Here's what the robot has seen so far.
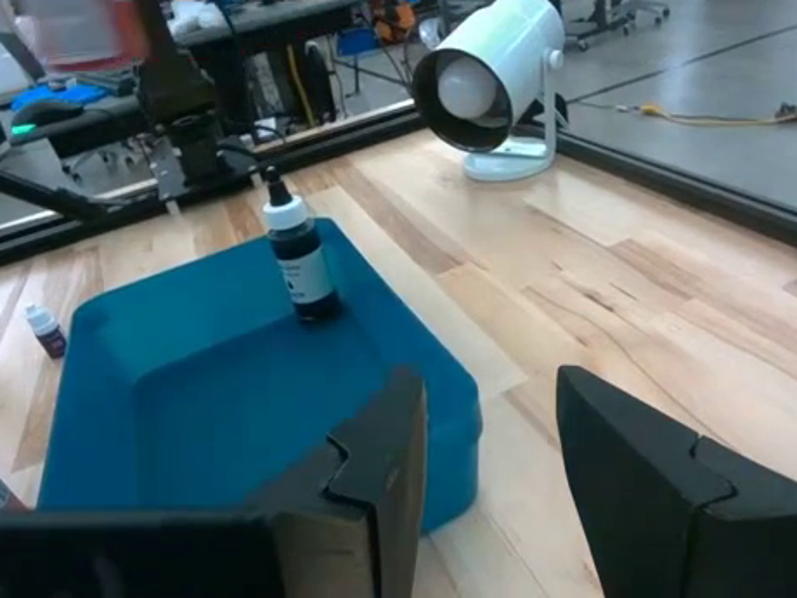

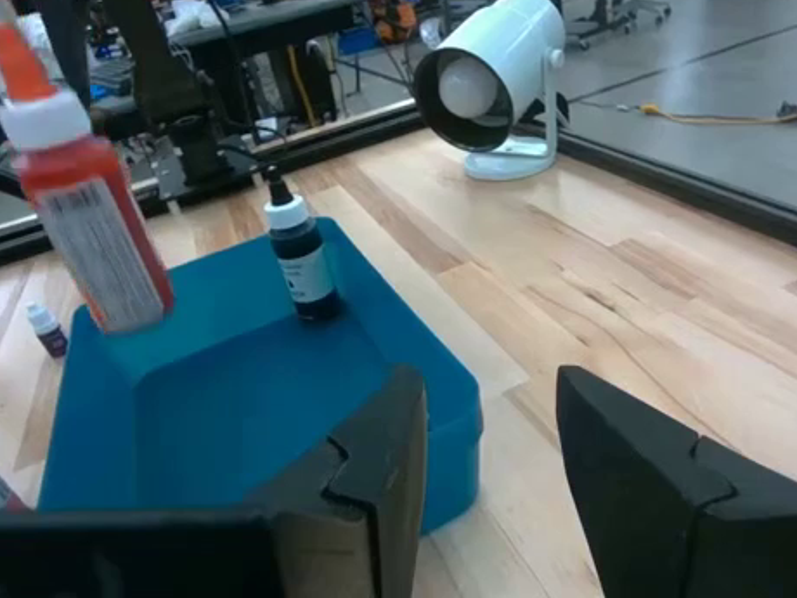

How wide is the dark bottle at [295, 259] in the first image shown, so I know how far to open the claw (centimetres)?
Around 3.2 centimeters, I'd say.
